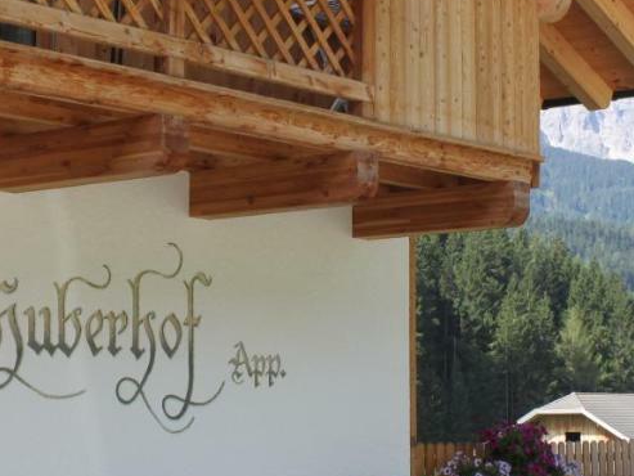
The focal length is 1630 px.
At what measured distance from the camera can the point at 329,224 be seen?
11.9 metres

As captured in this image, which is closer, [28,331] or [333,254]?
[28,331]

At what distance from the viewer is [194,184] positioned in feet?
35.0

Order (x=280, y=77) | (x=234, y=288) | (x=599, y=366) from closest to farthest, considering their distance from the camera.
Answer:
(x=280, y=77) < (x=234, y=288) < (x=599, y=366)

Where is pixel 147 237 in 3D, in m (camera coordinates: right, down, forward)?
(-1.09, 0.00, 10.47)

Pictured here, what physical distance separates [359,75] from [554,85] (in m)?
4.08

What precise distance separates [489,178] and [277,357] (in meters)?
1.91

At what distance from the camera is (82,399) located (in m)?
9.93

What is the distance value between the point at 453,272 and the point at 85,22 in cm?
5779

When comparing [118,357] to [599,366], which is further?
[599,366]

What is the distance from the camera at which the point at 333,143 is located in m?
9.61

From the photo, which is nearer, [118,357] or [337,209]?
[118,357]

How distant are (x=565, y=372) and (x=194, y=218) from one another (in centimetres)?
5985

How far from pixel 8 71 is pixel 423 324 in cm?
5461

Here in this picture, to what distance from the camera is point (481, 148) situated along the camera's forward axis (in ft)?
35.2

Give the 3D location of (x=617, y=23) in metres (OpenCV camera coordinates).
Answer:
(2.25, -1.60, 12.18)

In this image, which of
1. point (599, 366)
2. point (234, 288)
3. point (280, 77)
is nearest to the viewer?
point (280, 77)

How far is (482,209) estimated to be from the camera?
11.3 m

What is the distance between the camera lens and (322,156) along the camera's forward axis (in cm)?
991

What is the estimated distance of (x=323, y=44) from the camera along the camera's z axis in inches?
382

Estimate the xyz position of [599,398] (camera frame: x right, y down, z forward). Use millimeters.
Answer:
(10949, 6195, 63072)

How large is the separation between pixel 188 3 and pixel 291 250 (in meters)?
2.73

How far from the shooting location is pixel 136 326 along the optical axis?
406 inches
